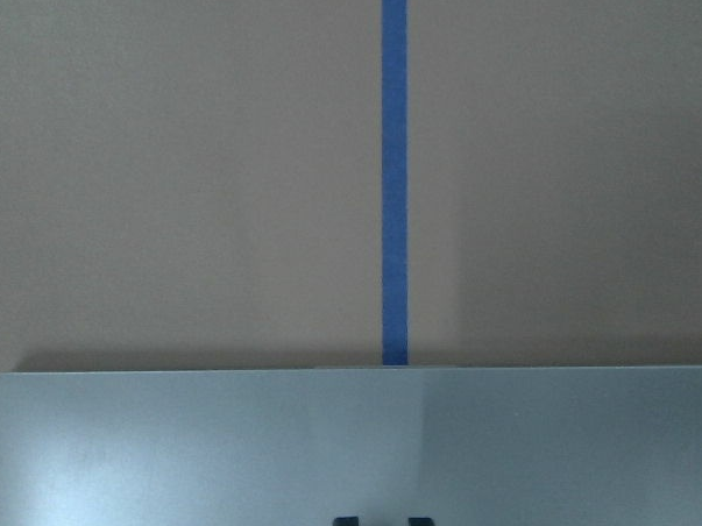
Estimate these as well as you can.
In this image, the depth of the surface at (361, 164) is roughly 21.3 cm.
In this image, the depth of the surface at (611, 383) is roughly 20.3 cm.
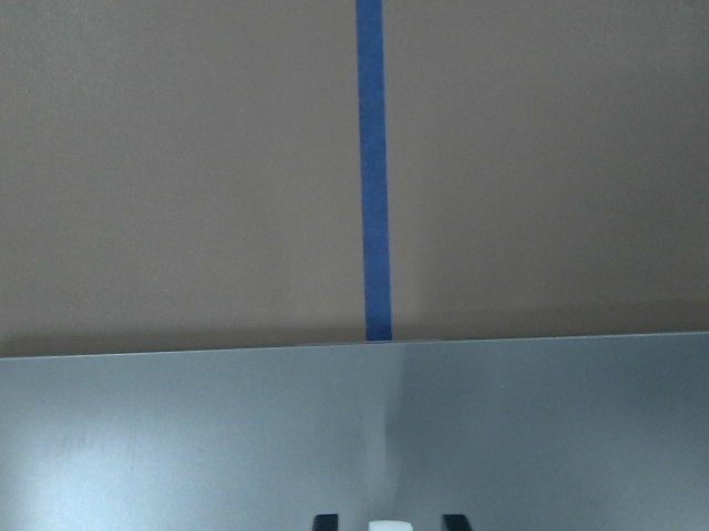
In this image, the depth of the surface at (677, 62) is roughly 19.5 cm.
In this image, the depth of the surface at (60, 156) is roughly 19.9 cm.
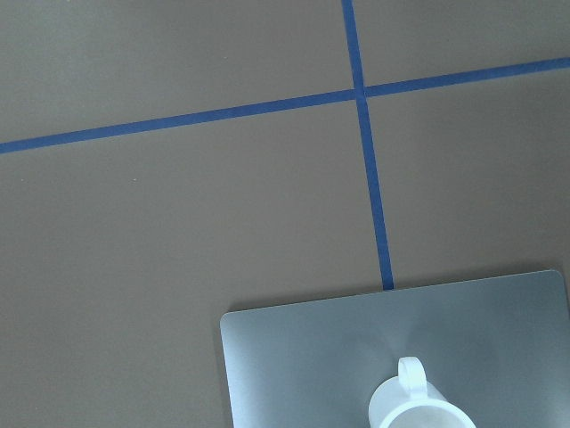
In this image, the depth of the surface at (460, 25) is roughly 37.8 cm.
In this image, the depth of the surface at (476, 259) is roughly 37.3 cm.
